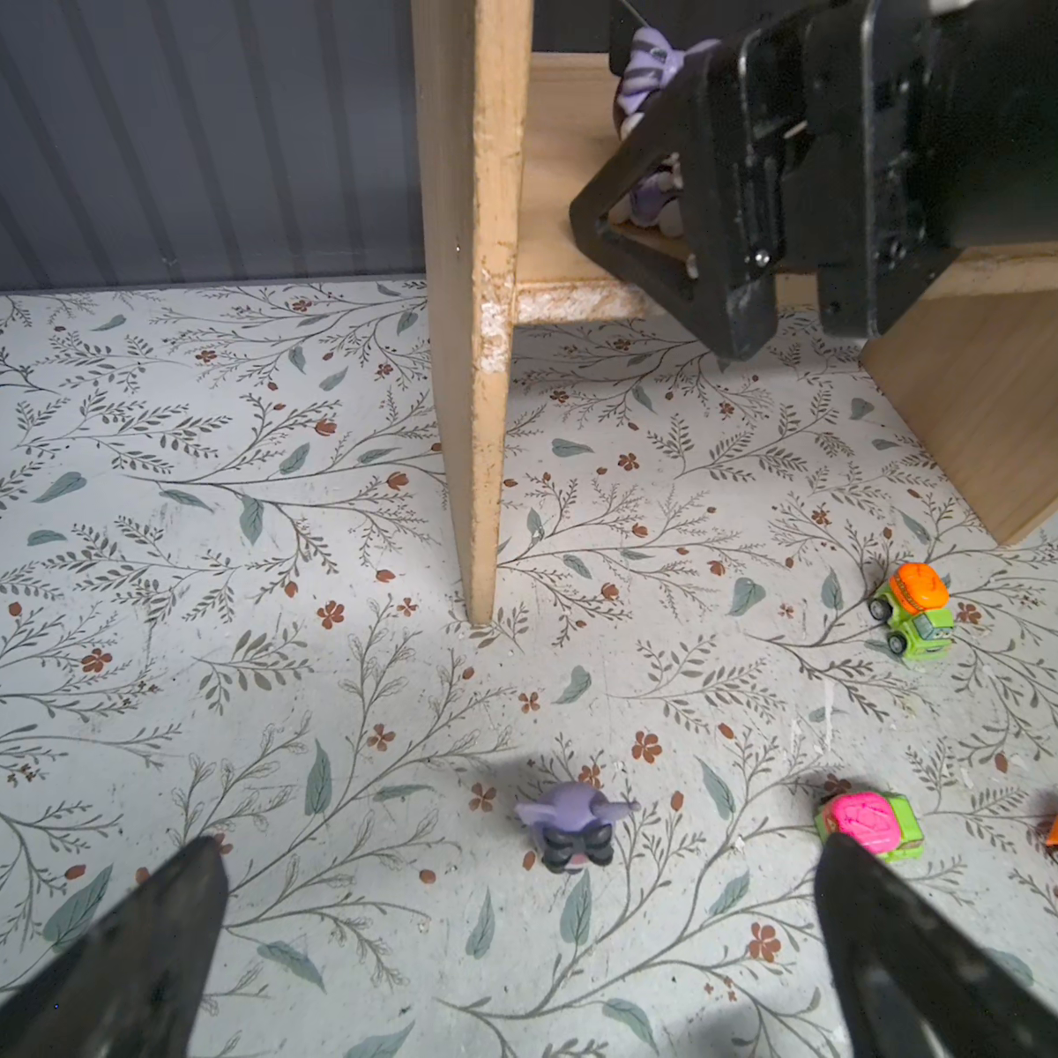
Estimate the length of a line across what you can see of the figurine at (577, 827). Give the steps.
Physical span ≈ 4.4 cm
Opposite edges: (537, 847), (631, 801)
Span in the image = √((631 − 537)² + (847 − 801)²) = 105 px
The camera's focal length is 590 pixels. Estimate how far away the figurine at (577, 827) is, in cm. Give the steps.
Distance = focal length × physical span ÷ span in the image = 590 × 4.4 ÷ 105 = 24.7 cm
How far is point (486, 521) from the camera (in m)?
0.284
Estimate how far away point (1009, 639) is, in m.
0.385
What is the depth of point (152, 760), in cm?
30.6
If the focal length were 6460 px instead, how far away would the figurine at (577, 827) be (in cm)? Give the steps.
Distance = focal length × physical span ÷ span in the image = 6460 × 4.4 ÷ 105 = 270.7 cm
